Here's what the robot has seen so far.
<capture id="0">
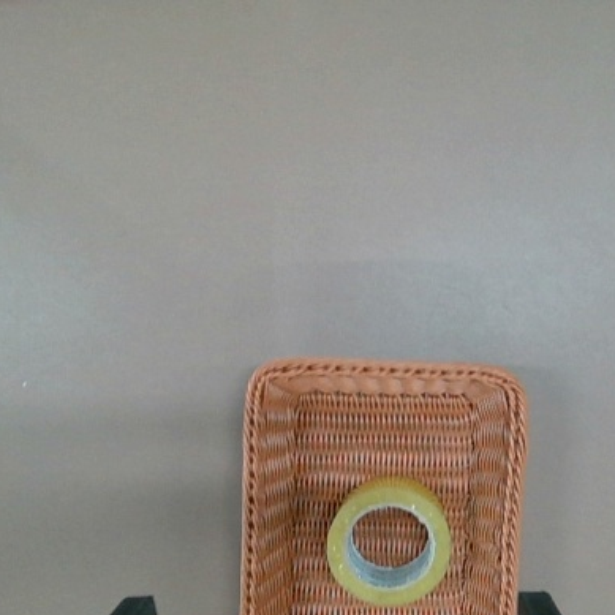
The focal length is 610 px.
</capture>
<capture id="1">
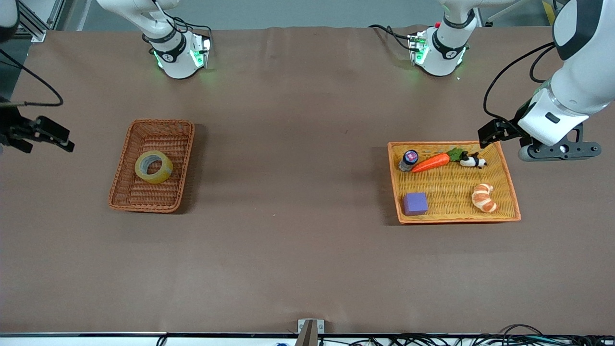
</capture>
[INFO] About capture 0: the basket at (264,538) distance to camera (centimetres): 55.5
